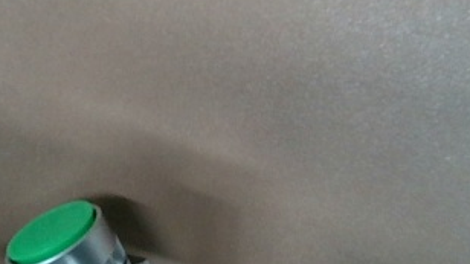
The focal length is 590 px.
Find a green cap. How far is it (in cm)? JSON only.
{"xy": [60, 226], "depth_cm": 14.8}
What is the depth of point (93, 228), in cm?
14.4
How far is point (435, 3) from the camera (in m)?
0.15
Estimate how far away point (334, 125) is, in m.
0.16
